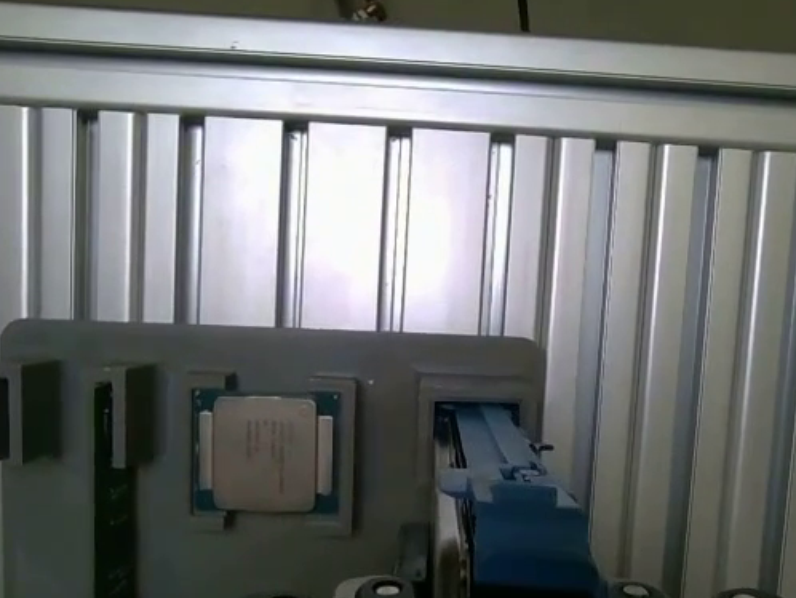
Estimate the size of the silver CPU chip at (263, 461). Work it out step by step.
Real size ≈ 4.1 cm
Edge pixels: (263, 397), (263, 510)
Apparent size = 510 - 397 = 113 px
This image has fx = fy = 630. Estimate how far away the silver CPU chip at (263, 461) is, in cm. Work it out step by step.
Depth = focal length × real size / apparent size = 630 × 4.1 / 113 = 22.9 cm
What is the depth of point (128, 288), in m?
0.238
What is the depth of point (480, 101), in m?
0.234
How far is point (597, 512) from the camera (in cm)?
24.9
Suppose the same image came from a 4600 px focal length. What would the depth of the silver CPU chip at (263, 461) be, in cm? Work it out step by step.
Depth = focal length × real size / apparent size = 4600 × 4.1 / 113 = 166.9 cm
